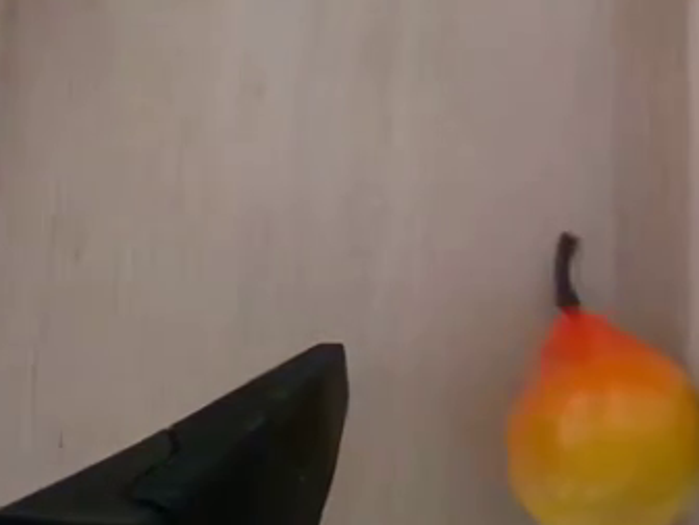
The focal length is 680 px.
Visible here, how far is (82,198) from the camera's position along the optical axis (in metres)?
0.14

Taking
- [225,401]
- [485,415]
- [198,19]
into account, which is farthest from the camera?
[198,19]

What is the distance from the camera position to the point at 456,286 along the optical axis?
12.5 cm

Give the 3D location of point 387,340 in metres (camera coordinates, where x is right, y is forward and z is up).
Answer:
(0.007, 0.126, -0.014)

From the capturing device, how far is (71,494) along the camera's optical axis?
67mm

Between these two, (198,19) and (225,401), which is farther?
(198,19)

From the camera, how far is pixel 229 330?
0.435 ft

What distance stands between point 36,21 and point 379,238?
8.4 cm

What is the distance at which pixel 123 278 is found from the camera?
0.453 feet

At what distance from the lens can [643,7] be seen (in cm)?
12.5

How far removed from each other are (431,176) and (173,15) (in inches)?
2.46

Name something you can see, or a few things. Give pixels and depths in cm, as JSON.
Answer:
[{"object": "small orange-red pear", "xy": [606, 434], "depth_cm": 9.0}]

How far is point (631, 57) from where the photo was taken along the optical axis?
12.4cm

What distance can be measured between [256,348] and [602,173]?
73 millimetres

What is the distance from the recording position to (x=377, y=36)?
0.14 m

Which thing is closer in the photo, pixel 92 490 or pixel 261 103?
pixel 92 490

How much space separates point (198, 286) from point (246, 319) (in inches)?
0.45

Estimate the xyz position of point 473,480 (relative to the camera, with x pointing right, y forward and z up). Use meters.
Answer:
(0.022, 0.119, -0.039)
